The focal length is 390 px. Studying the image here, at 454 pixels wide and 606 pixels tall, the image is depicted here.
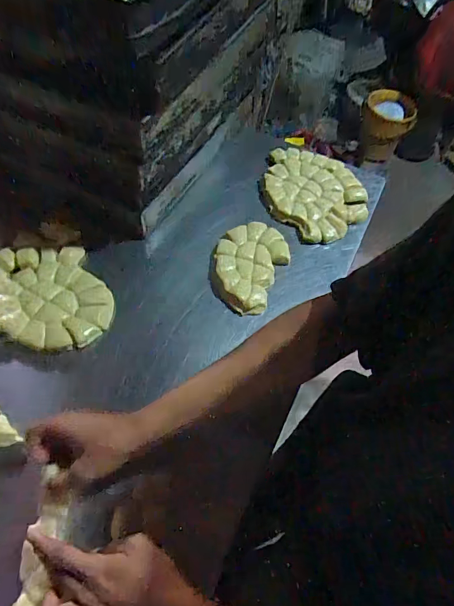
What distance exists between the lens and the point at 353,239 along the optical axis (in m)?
0.738

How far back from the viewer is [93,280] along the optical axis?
62.8 cm

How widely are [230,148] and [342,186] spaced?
23.6cm

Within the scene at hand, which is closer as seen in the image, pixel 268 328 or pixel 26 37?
pixel 268 328

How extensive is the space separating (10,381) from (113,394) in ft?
0.472

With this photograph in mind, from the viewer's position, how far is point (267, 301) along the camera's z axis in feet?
2.081

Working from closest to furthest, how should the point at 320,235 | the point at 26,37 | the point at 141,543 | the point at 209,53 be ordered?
1. the point at 141,543
2. the point at 26,37
3. the point at 209,53
4. the point at 320,235

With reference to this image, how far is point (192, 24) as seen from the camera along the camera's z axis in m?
0.520

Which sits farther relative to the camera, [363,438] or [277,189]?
[277,189]

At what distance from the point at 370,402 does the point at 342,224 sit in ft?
1.377

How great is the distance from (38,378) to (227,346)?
0.276 m

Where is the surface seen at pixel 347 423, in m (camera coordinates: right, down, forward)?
(0.134, 0.136, 0.418)

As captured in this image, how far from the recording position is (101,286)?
0.619m

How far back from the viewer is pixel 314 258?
0.705 meters

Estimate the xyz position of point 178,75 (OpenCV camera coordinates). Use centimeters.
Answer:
(-6.1, -29.5, 55.9)

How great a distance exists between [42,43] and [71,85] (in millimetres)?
58

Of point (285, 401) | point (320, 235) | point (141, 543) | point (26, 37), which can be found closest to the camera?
point (141, 543)

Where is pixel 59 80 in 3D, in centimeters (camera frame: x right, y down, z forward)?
(-22.2, -29.0, 57.0)

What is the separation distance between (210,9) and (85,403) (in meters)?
0.557

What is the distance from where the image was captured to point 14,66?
57.4 cm

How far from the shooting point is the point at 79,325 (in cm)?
58.0

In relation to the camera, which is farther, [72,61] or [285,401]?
[72,61]

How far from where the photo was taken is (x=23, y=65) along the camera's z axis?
56.7cm
